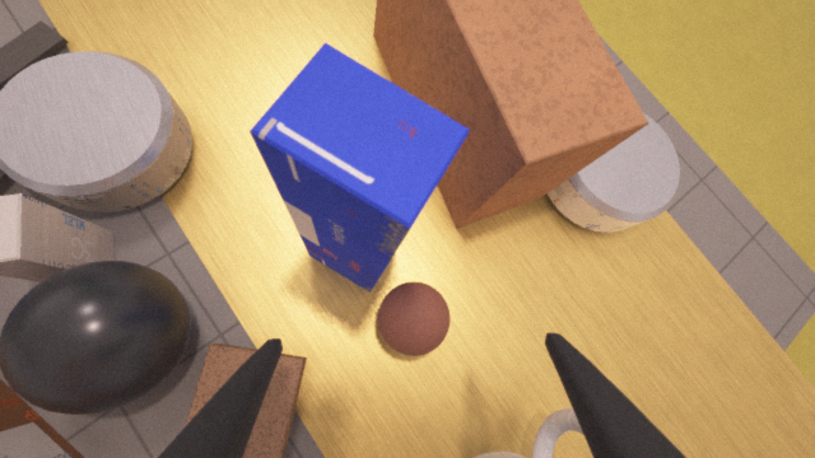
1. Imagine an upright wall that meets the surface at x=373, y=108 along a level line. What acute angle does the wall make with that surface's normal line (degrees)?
0 degrees
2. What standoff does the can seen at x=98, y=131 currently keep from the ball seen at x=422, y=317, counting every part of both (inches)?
5.5 in
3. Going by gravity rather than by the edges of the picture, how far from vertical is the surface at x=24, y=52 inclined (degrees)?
90 degrees
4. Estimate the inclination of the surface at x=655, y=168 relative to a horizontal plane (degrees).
0 degrees
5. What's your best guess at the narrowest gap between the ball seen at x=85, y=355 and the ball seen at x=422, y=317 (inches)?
3.6 in
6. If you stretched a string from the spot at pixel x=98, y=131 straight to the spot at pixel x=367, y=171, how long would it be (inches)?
7.3 in
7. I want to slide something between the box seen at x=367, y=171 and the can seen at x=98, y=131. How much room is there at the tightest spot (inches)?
3.5 in
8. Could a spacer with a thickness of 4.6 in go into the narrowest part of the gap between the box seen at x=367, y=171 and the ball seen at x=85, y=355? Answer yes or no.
no
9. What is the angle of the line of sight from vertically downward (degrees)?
18 degrees
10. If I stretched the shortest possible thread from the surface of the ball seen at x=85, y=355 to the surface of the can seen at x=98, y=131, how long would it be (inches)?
1.4 in
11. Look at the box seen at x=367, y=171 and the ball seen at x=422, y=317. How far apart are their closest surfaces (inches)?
0.3 in
